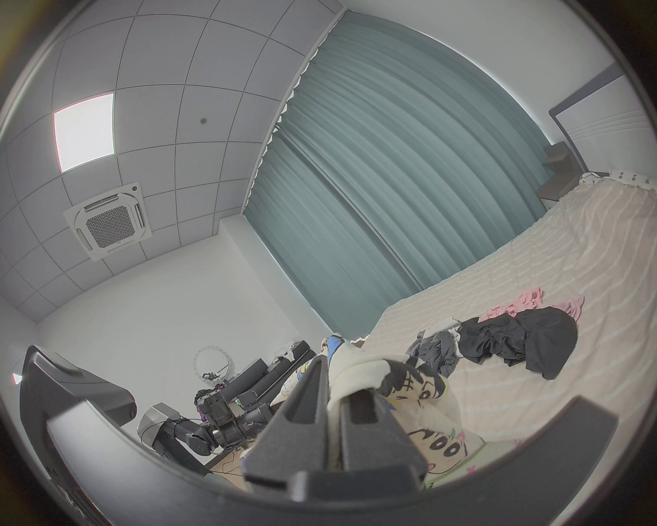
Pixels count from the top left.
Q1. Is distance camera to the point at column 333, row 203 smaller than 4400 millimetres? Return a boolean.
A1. true

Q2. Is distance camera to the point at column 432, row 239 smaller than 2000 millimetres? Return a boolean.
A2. true

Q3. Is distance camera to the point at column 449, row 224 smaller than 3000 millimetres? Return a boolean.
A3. true

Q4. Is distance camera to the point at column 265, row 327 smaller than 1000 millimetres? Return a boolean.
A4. false

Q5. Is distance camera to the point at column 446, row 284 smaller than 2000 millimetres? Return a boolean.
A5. true

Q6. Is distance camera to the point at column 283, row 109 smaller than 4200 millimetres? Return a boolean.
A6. true

